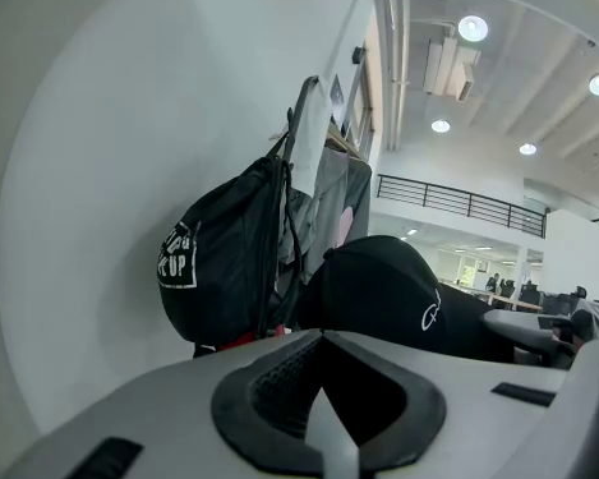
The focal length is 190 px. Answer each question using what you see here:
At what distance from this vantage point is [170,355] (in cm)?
55.2

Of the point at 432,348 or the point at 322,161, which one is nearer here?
the point at 432,348

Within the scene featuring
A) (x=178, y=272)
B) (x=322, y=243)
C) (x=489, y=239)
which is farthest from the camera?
(x=489, y=239)

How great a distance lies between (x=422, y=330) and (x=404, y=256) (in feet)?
0.251

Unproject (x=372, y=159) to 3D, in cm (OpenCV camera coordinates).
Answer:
(199.7, -225.9, 488.1)

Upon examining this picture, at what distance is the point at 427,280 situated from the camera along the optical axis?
167 millimetres

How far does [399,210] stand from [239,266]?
6058 millimetres

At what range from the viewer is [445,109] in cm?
408.4

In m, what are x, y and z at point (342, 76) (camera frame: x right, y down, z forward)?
(0.333, -1.370, 1.290)

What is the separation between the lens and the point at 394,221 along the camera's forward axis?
5.868 metres

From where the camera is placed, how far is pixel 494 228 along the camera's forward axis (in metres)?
4.191

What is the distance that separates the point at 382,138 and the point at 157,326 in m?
6.401

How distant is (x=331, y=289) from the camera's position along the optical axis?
186 mm

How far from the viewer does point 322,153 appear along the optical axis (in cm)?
73.4

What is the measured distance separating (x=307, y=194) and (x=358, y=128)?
3945 millimetres

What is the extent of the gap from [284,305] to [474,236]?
6878mm

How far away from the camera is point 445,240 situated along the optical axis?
18.707 ft

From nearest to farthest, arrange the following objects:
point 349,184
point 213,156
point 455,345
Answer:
1. point 455,345
2. point 213,156
3. point 349,184

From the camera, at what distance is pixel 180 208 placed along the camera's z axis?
51.9 centimetres

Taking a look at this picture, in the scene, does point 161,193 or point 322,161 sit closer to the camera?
point 161,193

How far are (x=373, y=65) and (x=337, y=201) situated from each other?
4.035 m

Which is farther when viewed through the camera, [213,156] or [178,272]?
[213,156]

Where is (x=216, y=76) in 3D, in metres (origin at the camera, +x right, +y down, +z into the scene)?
(-0.266, -0.499, 0.468)
